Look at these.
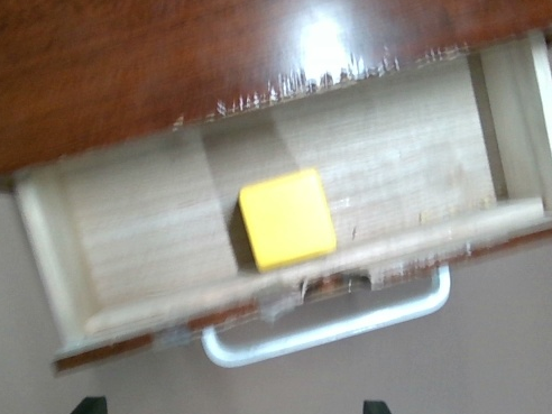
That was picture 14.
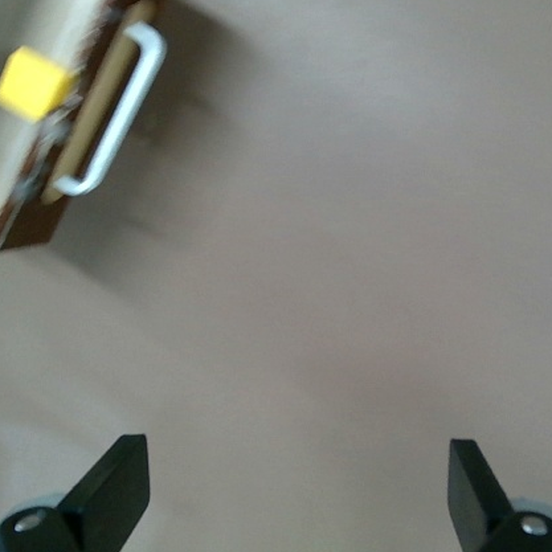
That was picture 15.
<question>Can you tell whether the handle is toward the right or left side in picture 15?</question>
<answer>left</answer>
